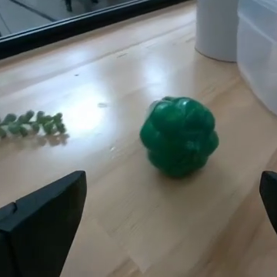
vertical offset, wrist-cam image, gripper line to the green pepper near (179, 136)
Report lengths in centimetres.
1.0 centimetres up
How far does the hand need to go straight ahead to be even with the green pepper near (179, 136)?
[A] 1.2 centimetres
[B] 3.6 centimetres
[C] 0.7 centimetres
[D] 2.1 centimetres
[B]
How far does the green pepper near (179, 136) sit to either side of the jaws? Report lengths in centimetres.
0.3 centimetres to the right
